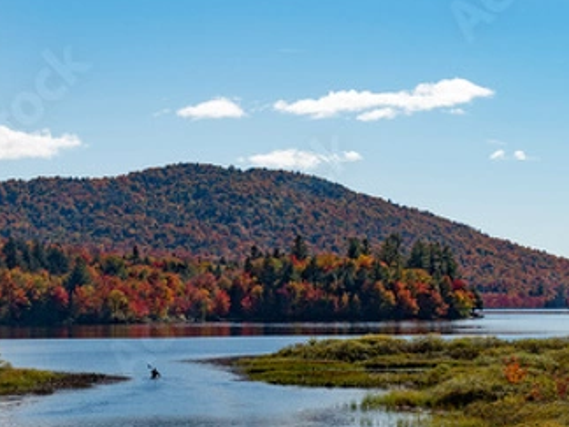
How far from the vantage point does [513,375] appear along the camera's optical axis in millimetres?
66786

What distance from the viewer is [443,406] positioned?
64307 millimetres

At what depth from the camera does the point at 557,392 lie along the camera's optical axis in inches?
2246

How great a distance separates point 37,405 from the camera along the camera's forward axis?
70212mm

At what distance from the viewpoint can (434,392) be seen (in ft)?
223

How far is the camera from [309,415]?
6241 cm

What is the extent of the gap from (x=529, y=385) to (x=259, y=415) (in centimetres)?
1866

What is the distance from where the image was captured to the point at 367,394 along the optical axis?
3010 inches

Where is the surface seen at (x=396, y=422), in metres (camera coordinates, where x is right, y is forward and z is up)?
(6.84, 56.97, -12.83)

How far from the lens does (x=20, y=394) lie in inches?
3080

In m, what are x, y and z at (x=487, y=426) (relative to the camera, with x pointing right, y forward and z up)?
(11.31, 51.87, -11.85)

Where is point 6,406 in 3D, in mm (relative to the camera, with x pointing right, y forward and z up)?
(-20867, 68978, -14473)

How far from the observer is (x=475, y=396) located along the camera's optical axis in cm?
6508
